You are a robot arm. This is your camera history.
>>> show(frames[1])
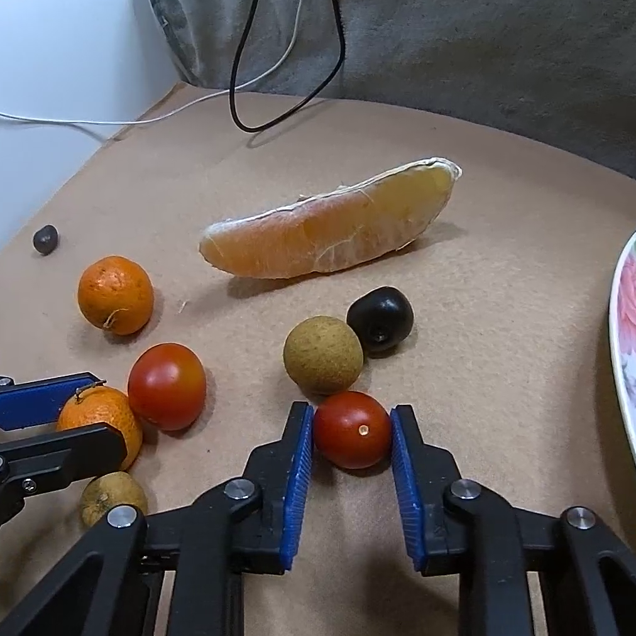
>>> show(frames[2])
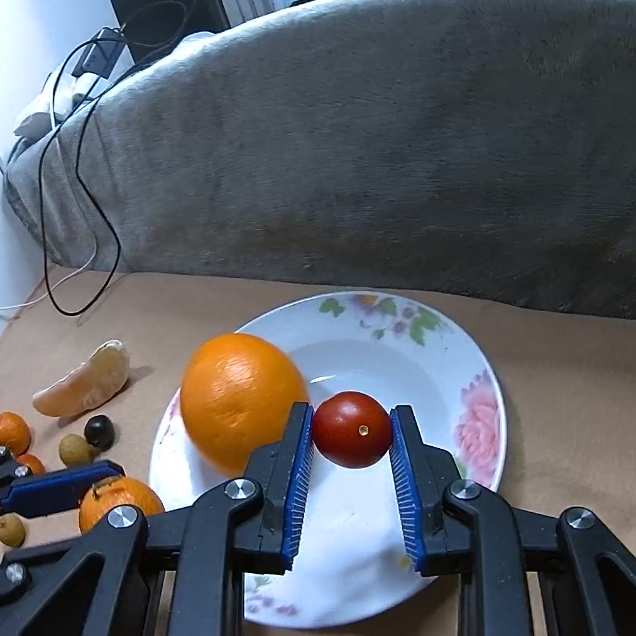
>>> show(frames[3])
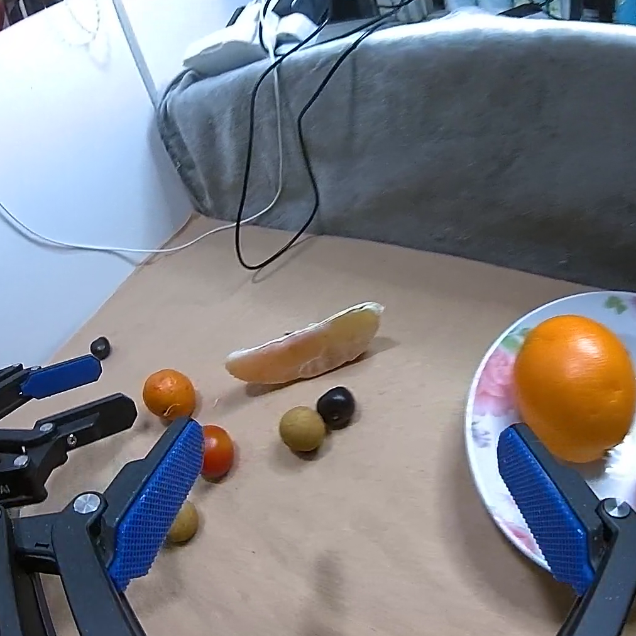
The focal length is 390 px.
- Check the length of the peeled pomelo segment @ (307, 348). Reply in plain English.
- In real life, the peeled pomelo segment @ (307, 348) is about 10.3 centimetres long.
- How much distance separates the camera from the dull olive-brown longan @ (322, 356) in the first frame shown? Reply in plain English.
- Measured from the camera, the dull olive-brown longan @ (322, 356) in the first frame shown is 12.2 centimetres away.
